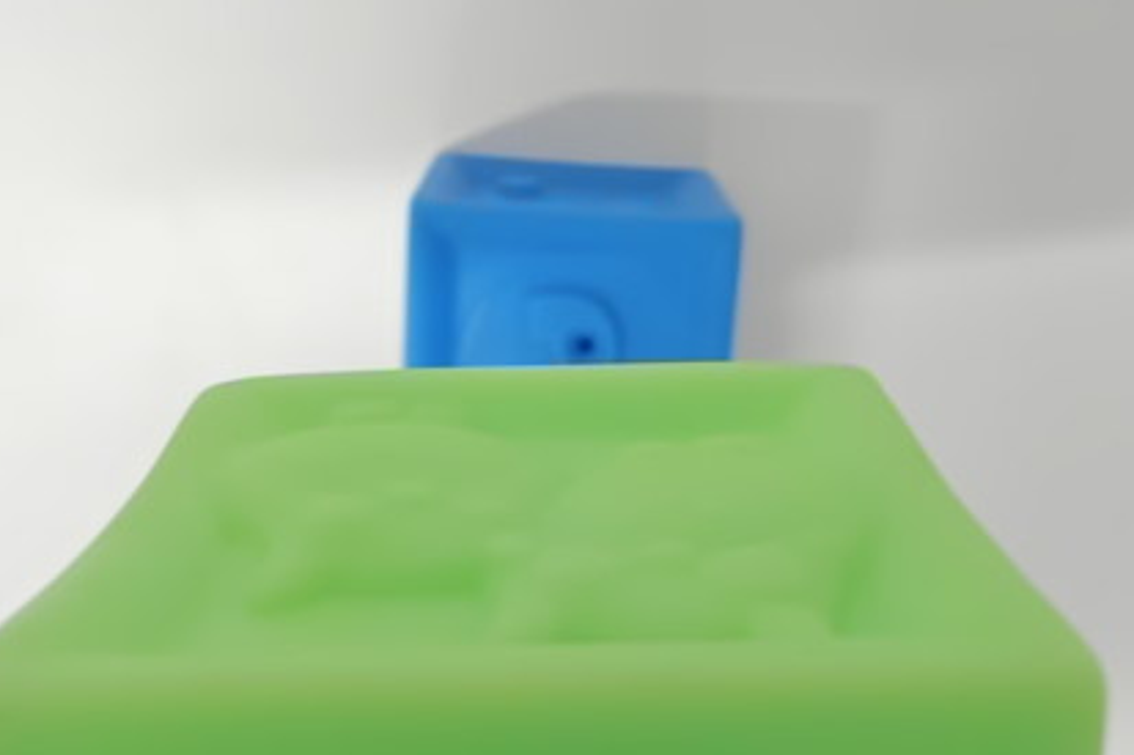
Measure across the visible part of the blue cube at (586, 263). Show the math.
Real size ≈ 5.2 cm
Edge pixels: (409, 258), (736, 269)
Size in the image = √((736 - 409)² + (269 - 258)²) = 327 px
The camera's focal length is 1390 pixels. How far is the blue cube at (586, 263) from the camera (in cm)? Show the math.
Distance from the camera = focal length × real size / size in the image = 1390 × 5.2 / 327 = 22.1 cm
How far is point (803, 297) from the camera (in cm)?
27.5
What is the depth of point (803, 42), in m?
0.262
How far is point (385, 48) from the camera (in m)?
0.263
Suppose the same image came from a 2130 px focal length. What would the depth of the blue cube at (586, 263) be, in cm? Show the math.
Distance from the camera = focal length × real size / size in the image = 2130 × 5.2 / 327 = 33.9 cm
